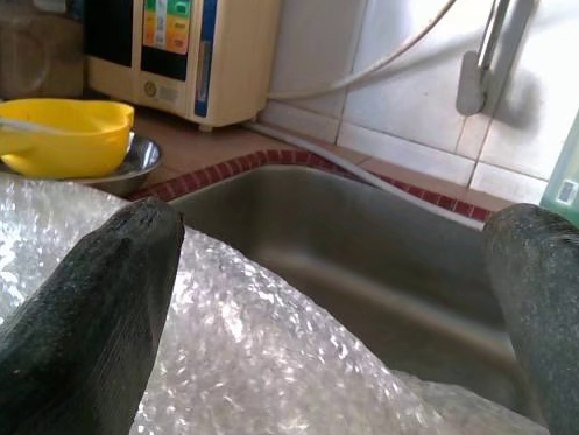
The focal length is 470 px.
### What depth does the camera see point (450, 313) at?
about 56.1 centimetres

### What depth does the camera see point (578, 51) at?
about 50.8 centimetres

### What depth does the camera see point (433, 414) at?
about 19.1 centimetres

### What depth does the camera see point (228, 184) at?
about 52.2 centimetres

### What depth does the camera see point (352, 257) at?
about 60.0 centimetres

